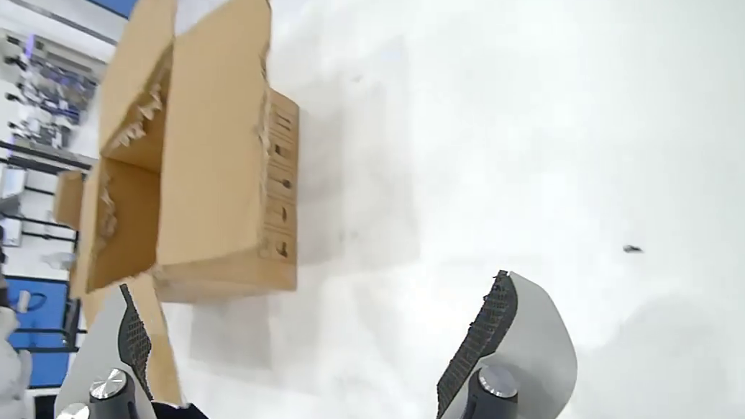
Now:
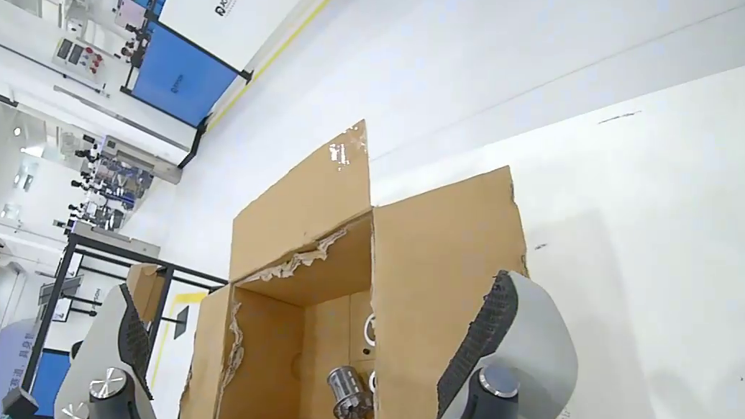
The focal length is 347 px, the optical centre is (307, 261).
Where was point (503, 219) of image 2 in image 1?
[254, 23]
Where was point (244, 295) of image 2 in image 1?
[115, 166]
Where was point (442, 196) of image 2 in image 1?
[219, 13]
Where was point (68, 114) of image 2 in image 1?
out of view
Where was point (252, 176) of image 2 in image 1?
hidden
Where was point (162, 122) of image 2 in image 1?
[92, 14]
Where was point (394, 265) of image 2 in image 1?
[181, 92]
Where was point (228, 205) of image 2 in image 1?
hidden
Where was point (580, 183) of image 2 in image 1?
[397, 7]
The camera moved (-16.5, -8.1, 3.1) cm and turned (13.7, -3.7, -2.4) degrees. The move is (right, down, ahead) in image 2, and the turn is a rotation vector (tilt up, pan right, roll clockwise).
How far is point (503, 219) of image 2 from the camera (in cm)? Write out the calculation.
In image 1: (254, 23)
Lens distortion: too large to triangulate
Estimated depth ≈ 25.6 cm
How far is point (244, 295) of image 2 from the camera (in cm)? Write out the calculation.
In image 1: (115, 166)
Lens distortion: small
Without the rotation = (115, 166) rotated by (-13.7, 3.7, 2.4) degrees = (152, 246)
Shift in x = 152 - 244 = -92 px
Pixels from centre = 152 - 307 = -155 px
Depth = (focal length · move right - pixels from centre · move ahead) / shift = (347 · (-16.5) - (-155) · 3.1) / (-92) = (-5725.5 - (-480.5)) / (-92) = -5245 / (-92) = 57.0 cm
